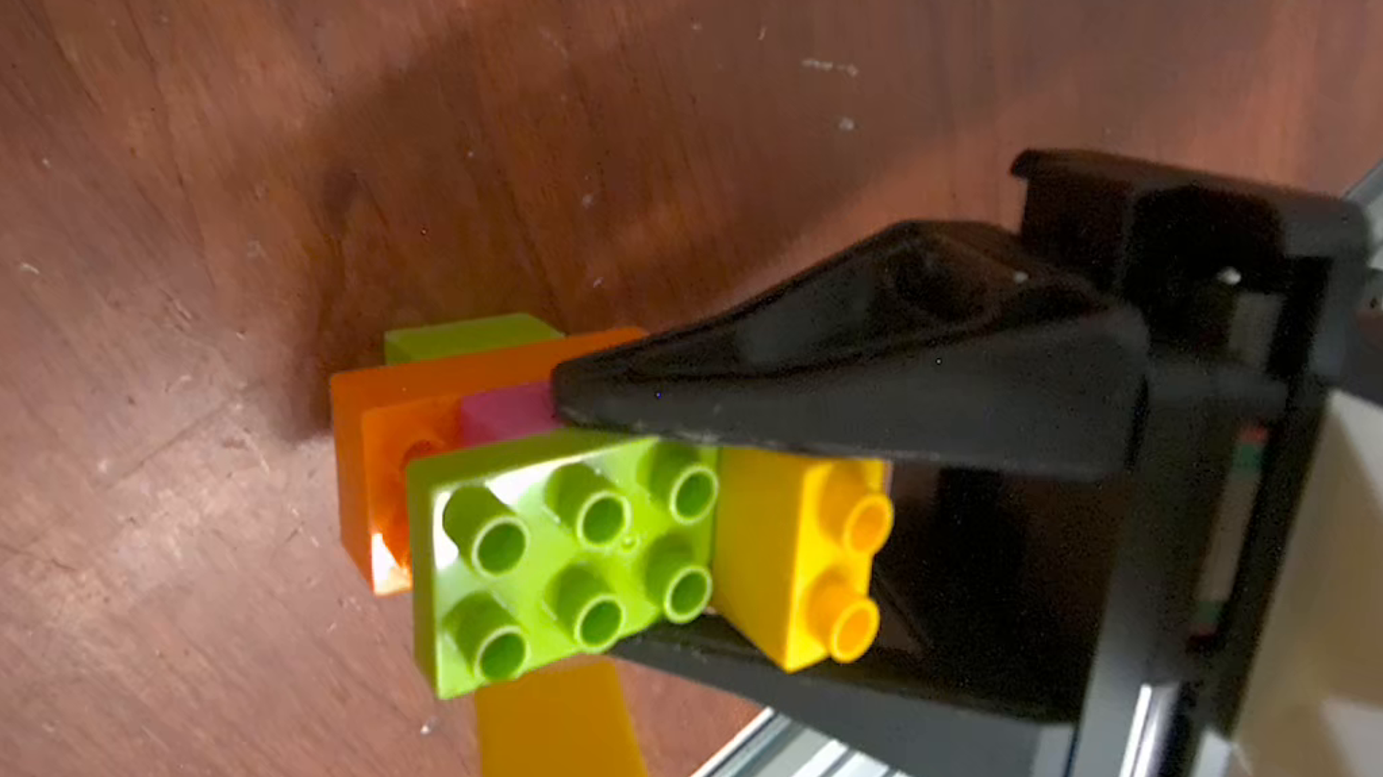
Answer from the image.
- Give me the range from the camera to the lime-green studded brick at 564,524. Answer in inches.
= 5.4
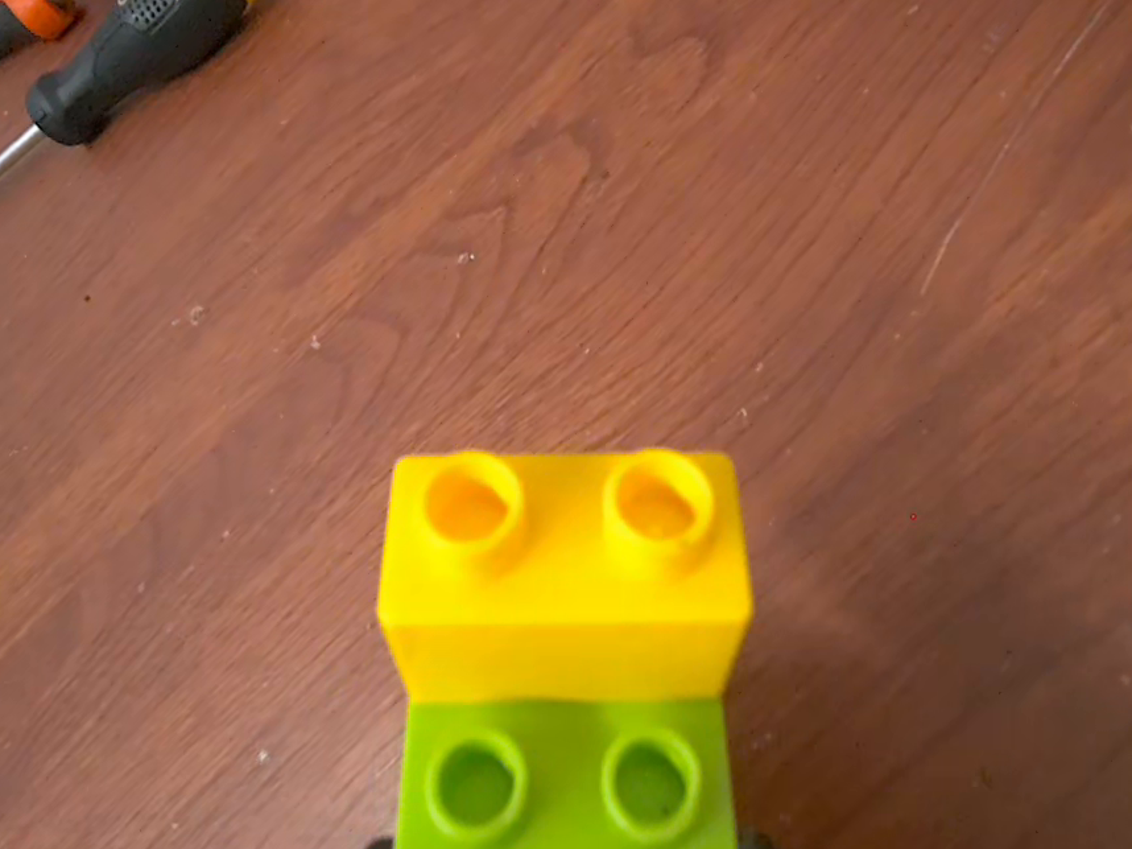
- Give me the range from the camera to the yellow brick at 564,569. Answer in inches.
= 3.2
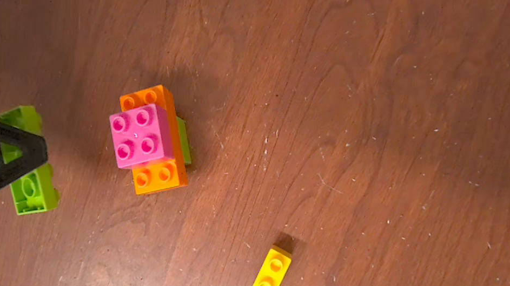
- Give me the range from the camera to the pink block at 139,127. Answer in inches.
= 8.7
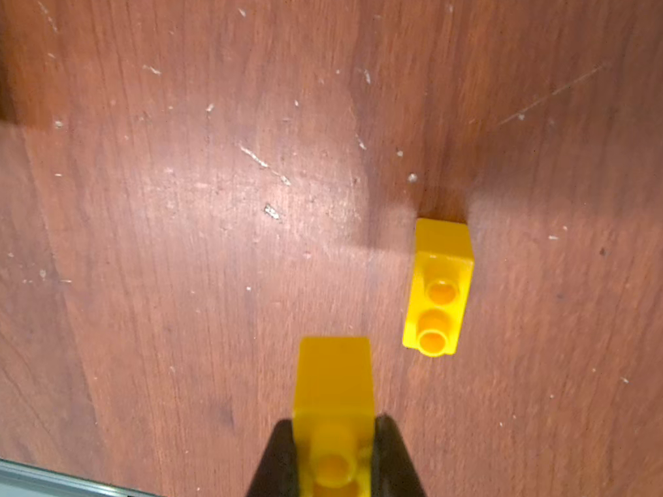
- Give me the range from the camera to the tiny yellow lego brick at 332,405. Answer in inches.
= 3.6
